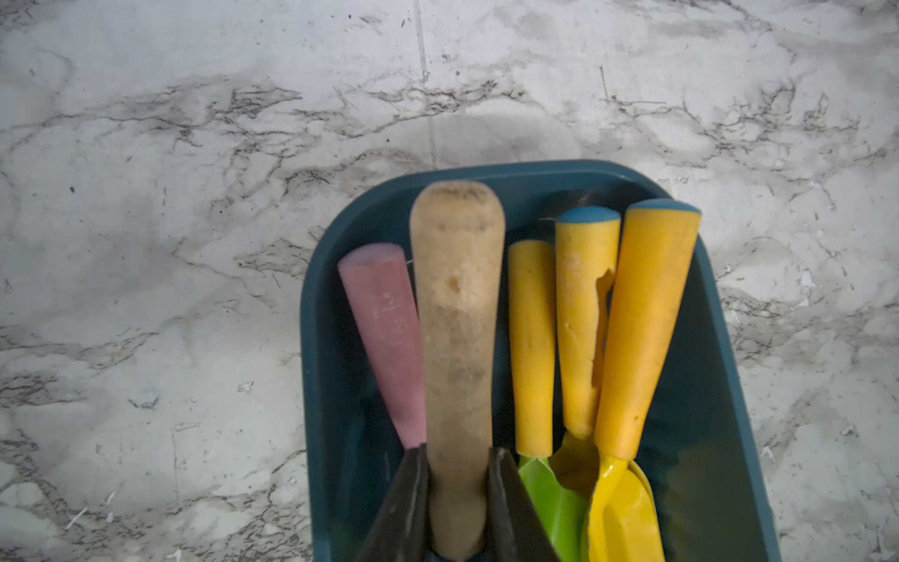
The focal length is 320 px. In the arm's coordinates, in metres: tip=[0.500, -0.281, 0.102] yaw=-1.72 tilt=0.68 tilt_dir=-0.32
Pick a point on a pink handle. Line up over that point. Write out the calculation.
Pink handle: at (392, 341)
Going straight down, the gripper lands at: (453, 465)
Offset right in the image ≈ -0.020 m
Offset up in the image ≈ 0.035 m
Image right, in the arm's axes = (cos(yaw), sin(yaw)) = (cos(-1.72), sin(-1.72)) = (-0.149, -0.989)
Image up, in the arm's axes = (-sin(yaw), cos(yaw)) = (0.989, -0.149)
Move = offset right × image right + offset up × image up = -0.020 × (-0.149, -0.989) + 0.035 × (0.989, -0.149) = (0.038, 0.015) m
Goal = tip + move = (0.500, -0.281) + (0.038, 0.015) = (0.538, -0.266) m
Length of the move = √(0.038² + 0.015²) = 0.041 m
Lined up before moving (within 0.02 m)? 0.041 ≥ 0.02, so no
